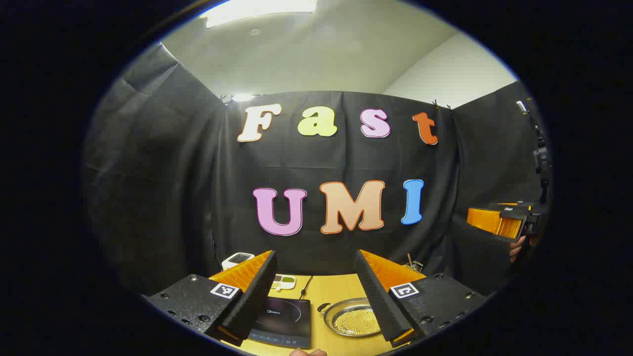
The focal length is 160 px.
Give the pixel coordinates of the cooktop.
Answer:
[285, 321]

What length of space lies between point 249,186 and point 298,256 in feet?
1.695

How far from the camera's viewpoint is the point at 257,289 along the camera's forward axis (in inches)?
3.12

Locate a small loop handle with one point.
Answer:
(324, 308)

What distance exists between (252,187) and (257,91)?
7.280 ft

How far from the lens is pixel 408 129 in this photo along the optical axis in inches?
32.16

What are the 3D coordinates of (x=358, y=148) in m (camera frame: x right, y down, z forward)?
(0.231, -0.200, 0.830)

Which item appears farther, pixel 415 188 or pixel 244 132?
pixel 244 132

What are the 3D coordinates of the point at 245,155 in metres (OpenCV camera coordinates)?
(-0.425, -0.173, 0.859)

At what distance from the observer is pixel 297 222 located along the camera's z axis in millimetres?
790

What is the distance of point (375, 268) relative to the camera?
0.104 metres

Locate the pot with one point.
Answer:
[352, 318]

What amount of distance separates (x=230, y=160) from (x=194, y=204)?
37.4 cm

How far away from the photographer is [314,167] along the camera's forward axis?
824mm

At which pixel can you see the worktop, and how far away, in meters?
(341, 284), 0.649 meters

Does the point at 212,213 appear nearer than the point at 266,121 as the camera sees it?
Yes

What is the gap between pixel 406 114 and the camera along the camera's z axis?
830 millimetres

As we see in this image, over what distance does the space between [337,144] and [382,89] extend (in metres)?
2.115

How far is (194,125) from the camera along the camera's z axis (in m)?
0.689

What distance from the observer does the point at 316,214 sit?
2.586ft
